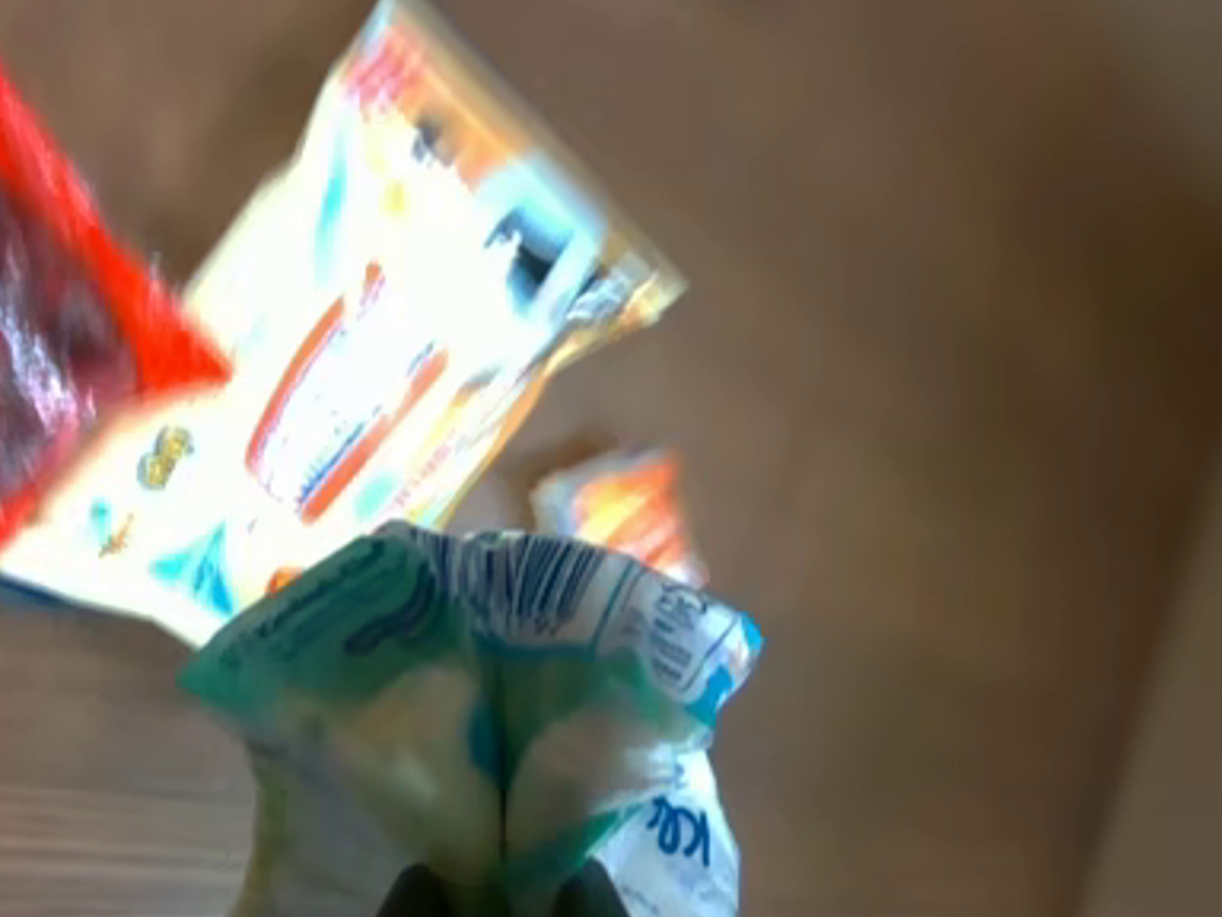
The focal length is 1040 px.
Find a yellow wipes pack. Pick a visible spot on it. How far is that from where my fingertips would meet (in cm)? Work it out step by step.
Where the fingertips would meet: pixel (498, 915), depth ≈ 9.5 cm
Yellow wipes pack: pixel (424, 265), depth ≈ 32.5 cm
Ahead = object depth - fingertip depth = 32.5 - 9.5 = 23.0 cm
Right of the fingertips ≈ -2.5 cm
Down from the fingertips ≈ -12.3 cm
Distance = √(ahead² + right² + down²) = √(23.0² + (-2.5)² + (-12.3)²) = 26.2 cm
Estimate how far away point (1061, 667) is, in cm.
74.9
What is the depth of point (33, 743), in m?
0.316
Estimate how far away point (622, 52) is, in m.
0.398
